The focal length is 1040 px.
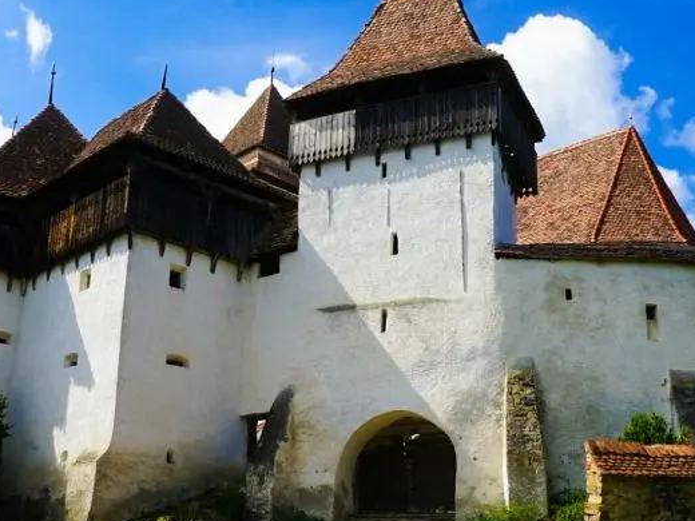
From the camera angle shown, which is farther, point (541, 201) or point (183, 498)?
point (541, 201)

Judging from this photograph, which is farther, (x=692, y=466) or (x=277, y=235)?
(x=277, y=235)

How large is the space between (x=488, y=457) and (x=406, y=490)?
5218 millimetres

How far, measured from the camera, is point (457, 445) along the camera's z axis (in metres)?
19.8

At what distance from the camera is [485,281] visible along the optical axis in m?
20.7

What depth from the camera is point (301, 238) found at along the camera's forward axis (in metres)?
23.0

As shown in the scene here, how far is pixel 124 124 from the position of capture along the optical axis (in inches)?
944

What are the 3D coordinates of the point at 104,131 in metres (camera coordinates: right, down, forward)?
(-5.81, -3.09, 24.79)

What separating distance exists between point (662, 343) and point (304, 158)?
8700mm

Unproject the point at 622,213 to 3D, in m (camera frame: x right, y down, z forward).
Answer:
(6.36, -1.10, 24.17)

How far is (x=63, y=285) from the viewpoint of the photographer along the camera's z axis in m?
23.1

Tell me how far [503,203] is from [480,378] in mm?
4148

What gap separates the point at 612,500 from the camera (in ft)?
46.8

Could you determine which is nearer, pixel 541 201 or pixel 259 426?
pixel 259 426

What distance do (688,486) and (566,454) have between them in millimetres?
5144

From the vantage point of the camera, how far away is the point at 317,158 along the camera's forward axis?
23252mm

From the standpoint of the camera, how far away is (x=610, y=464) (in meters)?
14.4

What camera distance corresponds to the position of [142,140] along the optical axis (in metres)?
21.6

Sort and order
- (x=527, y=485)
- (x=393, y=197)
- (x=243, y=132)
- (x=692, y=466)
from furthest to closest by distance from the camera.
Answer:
(x=243, y=132) → (x=393, y=197) → (x=527, y=485) → (x=692, y=466)

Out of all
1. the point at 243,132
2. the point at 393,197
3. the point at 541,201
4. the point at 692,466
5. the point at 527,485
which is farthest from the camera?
the point at 243,132

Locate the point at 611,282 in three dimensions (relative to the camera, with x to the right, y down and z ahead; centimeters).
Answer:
(516, 43, 2042)

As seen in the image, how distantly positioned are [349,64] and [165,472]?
10173 mm

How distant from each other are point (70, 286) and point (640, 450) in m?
13.3
